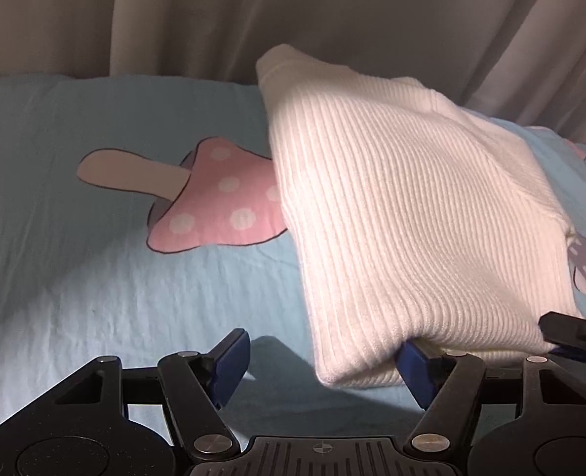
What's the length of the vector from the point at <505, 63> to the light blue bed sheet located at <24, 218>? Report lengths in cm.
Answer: 61.1 centimeters.
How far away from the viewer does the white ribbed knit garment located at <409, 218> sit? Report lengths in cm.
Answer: 19.1 centimeters.
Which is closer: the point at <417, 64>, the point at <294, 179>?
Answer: The point at <294, 179>.
